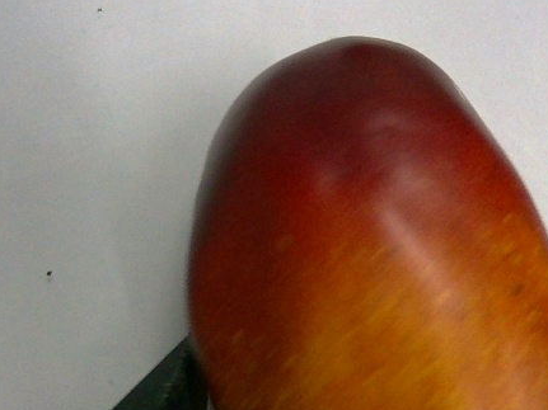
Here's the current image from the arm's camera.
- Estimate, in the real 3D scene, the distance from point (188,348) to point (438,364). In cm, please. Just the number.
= 4.3
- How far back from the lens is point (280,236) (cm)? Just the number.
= 6.8
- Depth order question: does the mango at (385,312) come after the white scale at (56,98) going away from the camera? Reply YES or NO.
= NO
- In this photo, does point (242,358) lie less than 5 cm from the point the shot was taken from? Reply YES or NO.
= NO
